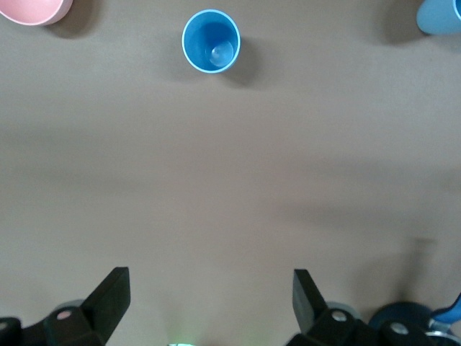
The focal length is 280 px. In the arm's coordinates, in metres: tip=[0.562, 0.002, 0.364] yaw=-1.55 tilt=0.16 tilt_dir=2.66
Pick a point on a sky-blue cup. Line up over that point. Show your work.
Sky-blue cup: at (210, 34)
Spot straight below the gripper: (239, 155)
Error right in the picture ≈ -0.044 m
Error up in the picture ≈ 0.201 m
Picture right, in the arm's axes = (cos(yaw), sin(yaw)) = (cos(-1.55), sin(-1.55)) = (0.021, -1.000)
Picture up, in the arm's axes = (-sin(yaw), cos(yaw)) = (1.000, 0.021)
Move = error right × picture right + error up × picture up = -0.044 × (0.021, -1.000) + 0.201 × (1.000, 0.021) = (0.200, 0.048) m
Goal = tip + move = (0.562, 0.002) + (0.200, 0.048) = (0.762, 0.050) m
Distance to move = √(0.200² + 0.048²) = 0.206 m
Lined up to begin with (within 0.02 m)? 0.206 ≥ 0.02, so no
